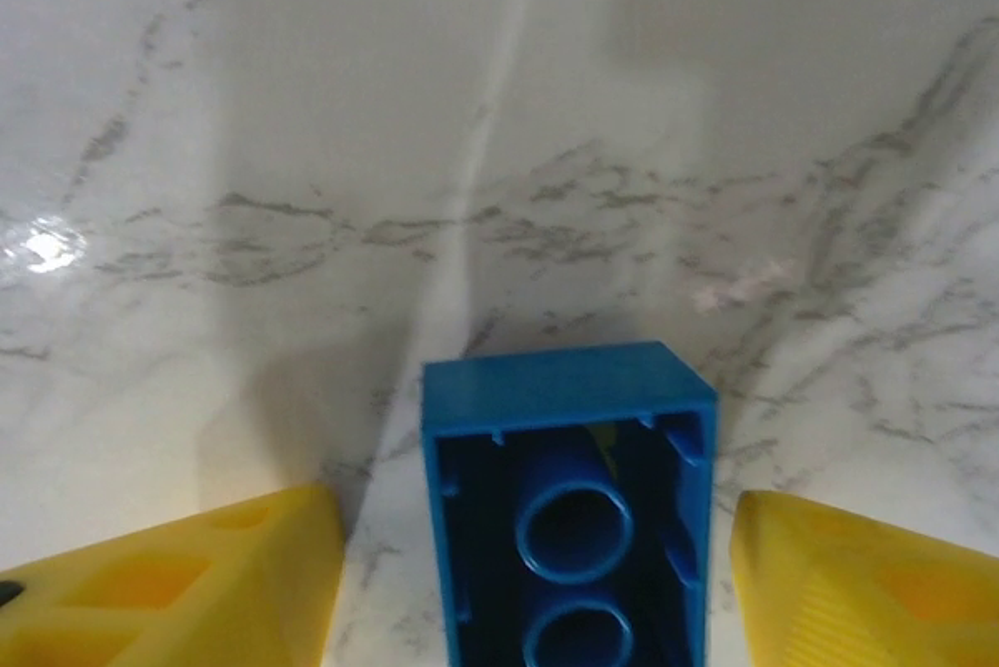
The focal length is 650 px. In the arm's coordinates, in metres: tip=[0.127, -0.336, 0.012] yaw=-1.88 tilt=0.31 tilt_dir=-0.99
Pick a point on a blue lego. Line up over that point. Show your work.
Blue lego: pixel (565, 538)
Spot straight below the gripper: (536, 521)
Offset right in the picture: about 0.001 m
Offset up in the picture: about 0.007 m, after correcting for the viewing angle (in raw pixels, the point is below the landing spot)
Picture right, in the arm's axes = (cos(yaw), sin(yaw)) = (cos(-1.88), sin(-1.88)) = (-0.304, -0.953)
Picture up, in the arm's axes = (-sin(yaw), cos(yaw)) = (0.953, -0.304)
Move = offset right * picture right + offset up * picture up = 0.001 * (-0.304, -0.953) + 0.007 * (0.953, -0.304) = (0.006, -0.003) m
Target = tip + move = (0.127, -0.336) + (0.006, -0.003) = (0.133, -0.339) m
Distance to move = sqrt(0.006^2 + (-0.003)^2) = 0.007 m
Lined up to begin with (within 0.02 m)? 0.007 < 0.02, so yes
